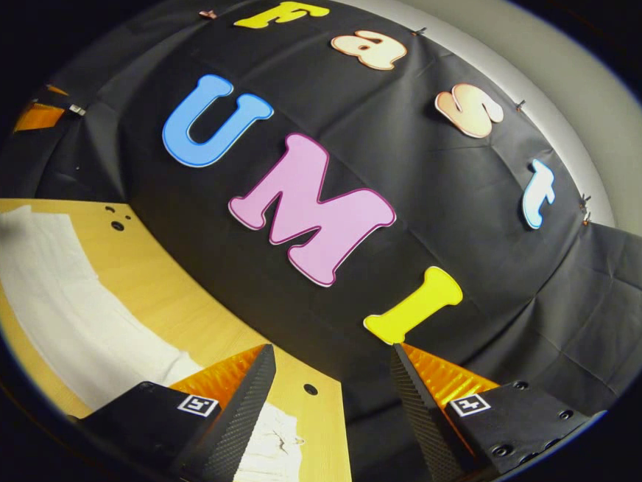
I want to know how far the table at (185, 312) is from the camera. Reply in plain English.
I'd say 58.5 cm.
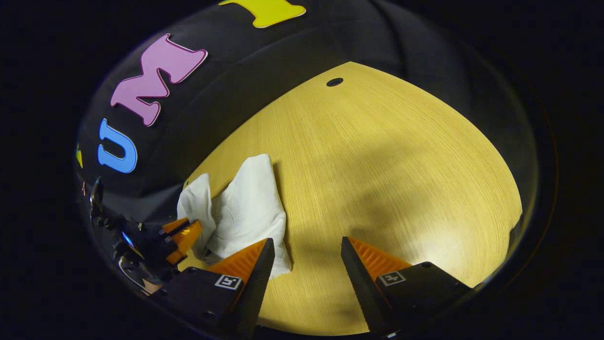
I want to know how far the pale wood table at (381, 156) is from the camera. Reply in plain English.
I'd say 21.7 cm.
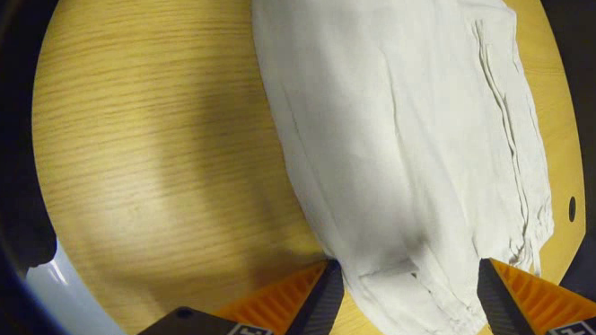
I want to know how far the trousers at (395, 97) is from the camera. Reply in plain English.
I'd say 17.3 cm.
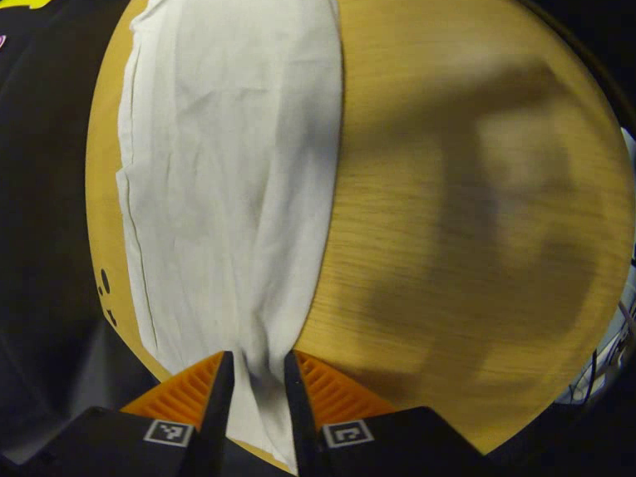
I want to know how far the surface at (304, 261) is from the camera. Reply in plain English.
I'd say 13.0 cm.
